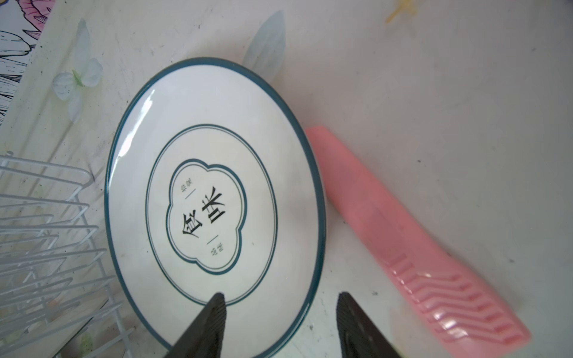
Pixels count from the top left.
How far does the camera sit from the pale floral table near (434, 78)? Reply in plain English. The depth is 10.6cm.
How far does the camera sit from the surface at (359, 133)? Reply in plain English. The depth is 12.2cm.
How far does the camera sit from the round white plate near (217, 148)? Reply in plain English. The depth is 14.9cm.
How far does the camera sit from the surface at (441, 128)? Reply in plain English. The depth is 10.6cm.
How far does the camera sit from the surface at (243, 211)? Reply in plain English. The depth is 14.3cm.
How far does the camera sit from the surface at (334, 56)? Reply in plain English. The depth is 12.6cm.
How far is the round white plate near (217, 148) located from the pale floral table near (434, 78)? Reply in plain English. They're about 13.8cm apart.
